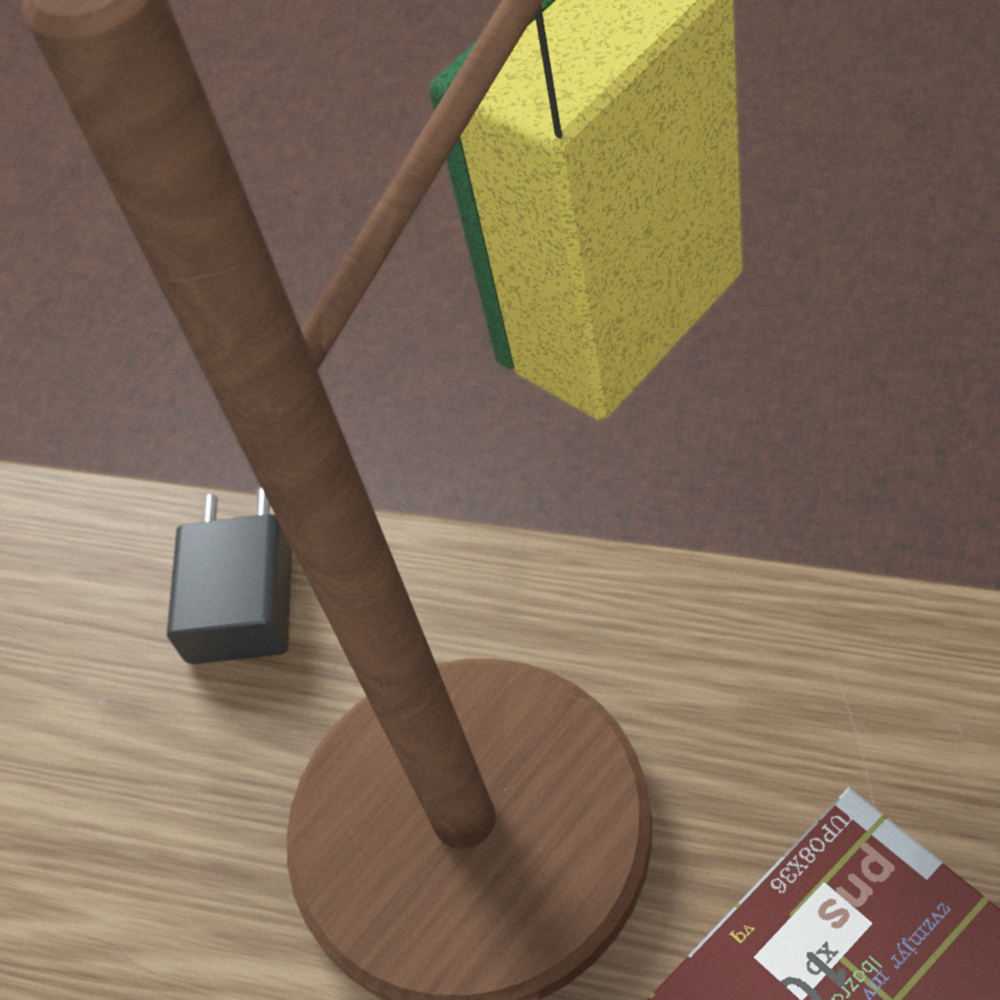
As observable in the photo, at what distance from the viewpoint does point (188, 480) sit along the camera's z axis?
4.620ft

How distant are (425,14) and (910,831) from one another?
57.51 inches

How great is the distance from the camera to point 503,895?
1.415ft

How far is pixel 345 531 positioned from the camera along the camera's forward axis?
0.304 m

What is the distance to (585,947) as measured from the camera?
0.421 metres

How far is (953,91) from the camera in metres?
1.534

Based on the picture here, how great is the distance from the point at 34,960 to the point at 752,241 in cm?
114.5

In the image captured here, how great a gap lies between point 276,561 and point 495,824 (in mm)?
118

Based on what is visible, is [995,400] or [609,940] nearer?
[609,940]

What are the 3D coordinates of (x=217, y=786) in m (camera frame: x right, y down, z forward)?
(-0.089, 0.090, 0.480)

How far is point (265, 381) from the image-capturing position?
263mm

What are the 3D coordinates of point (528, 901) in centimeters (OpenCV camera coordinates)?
(0.8, 11.3, 42.9)

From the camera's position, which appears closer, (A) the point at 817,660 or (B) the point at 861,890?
(B) the point at 861,890

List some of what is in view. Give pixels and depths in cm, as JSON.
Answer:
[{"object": "plug", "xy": [230, 587], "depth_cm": 49.4}]

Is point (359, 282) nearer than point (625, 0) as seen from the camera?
Yes

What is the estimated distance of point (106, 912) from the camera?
46.2 cm

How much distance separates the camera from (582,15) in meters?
0.334

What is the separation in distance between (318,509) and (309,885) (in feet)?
0.607
